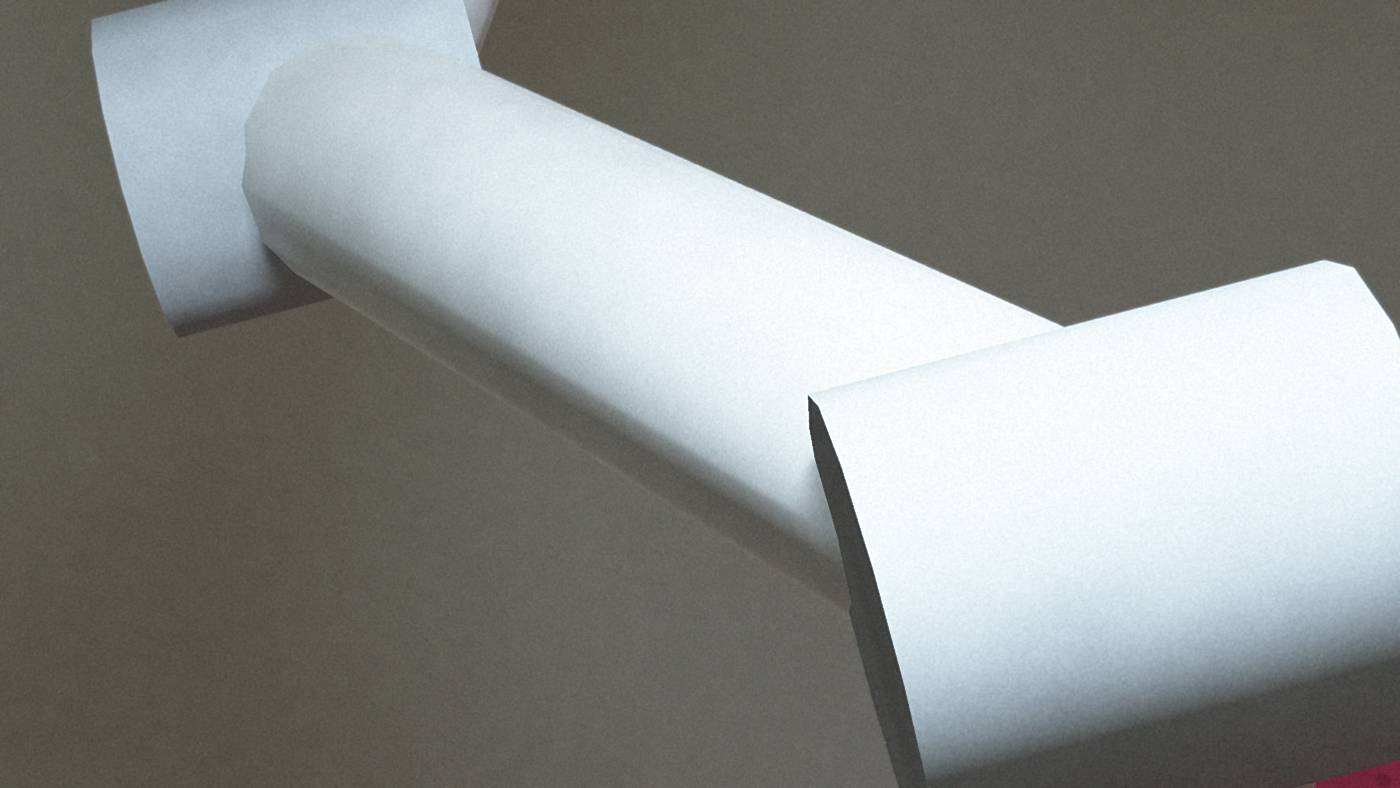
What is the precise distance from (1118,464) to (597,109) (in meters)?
1.47

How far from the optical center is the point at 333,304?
1.91m

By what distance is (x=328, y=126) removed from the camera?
2.484ft

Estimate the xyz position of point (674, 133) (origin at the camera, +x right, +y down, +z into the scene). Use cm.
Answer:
(-1.5, -15.5, 195.2)

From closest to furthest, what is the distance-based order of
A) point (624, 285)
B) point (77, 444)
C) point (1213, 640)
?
point (1213, 640) → point (624, 285) → point (77, 444)

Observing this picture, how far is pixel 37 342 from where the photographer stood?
1.92m

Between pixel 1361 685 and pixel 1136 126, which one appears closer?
pixel 1361 685

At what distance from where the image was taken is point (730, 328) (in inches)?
23.92

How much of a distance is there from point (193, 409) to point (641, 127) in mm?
315

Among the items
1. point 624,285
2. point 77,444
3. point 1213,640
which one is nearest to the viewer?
point 1213,640

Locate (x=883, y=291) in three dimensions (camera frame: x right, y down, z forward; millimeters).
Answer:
(33, -19, 593)

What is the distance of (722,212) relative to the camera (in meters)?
0.64

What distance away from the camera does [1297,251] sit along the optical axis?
6.115ft

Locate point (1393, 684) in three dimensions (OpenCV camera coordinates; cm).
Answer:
(11.0, 4.6, 51.8)

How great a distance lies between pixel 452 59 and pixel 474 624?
1034mm

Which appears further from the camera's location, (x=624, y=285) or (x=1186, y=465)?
(x=624, y=285)

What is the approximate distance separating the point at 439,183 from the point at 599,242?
0.225 feet

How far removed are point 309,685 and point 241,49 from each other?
102.2 cm

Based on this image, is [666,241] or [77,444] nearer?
[666,241]

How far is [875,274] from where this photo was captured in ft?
1.98

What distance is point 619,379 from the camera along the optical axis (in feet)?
2.08

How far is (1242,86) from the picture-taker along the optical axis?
1928 millimetres

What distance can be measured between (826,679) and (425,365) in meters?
0.31
